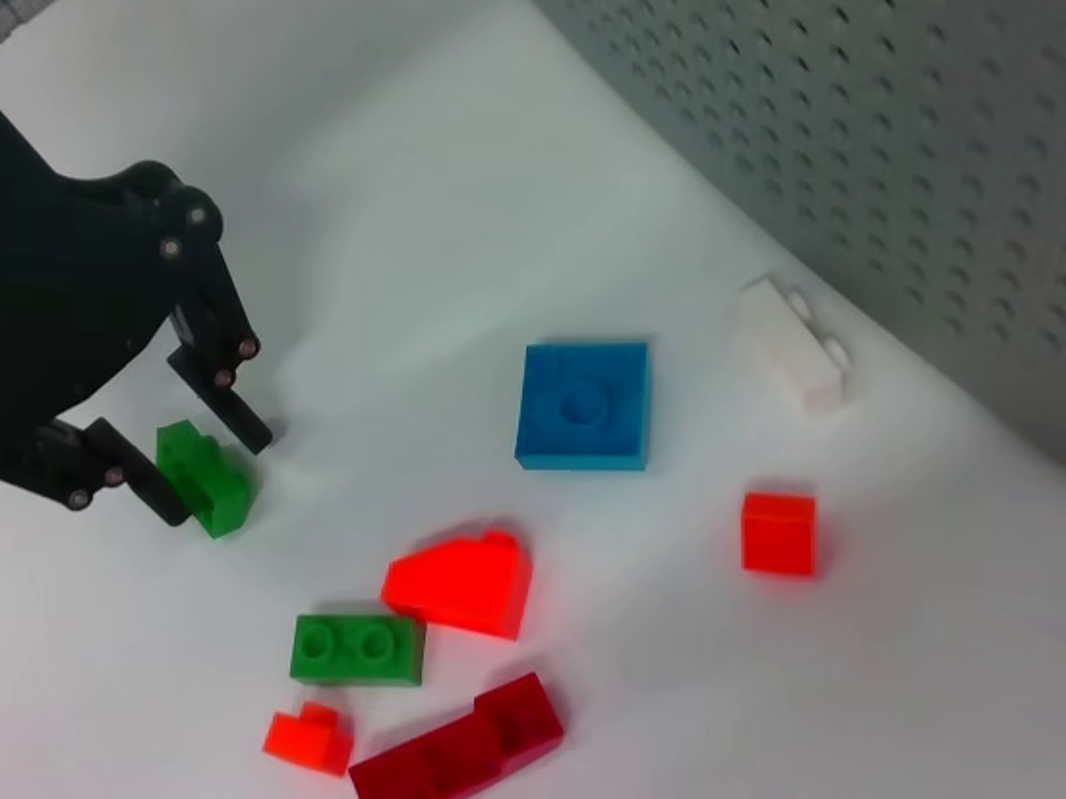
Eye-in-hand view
If you set the blue block at x=587, y=393 next to the red cube at x=780, y=519 on a table, which would be smaller?
red cube
Would a person carrying the small green block at x=337, y=649 over to the red cube at x=780, y=519 have to move it toward the right or the left side of the photo?
right
which direction does the red cube at x=780, y=519 need to be dragged to reach the blue block at x=587, y=393, right or left?
left
is the small green block at x=337, y=649 down or up from the blue block at x=587, y=393 in the photo? one word answer
down
Looking at this image, is the small green block at x=337, y=649 too wide for a gripper whose fingers open to 3.5 centimetres? Return a boolean.
false
Relative to the photo, should the red cube at x=780, y=519 be pushed down or up so it arrives at the blue block at x=587, y=393?
up
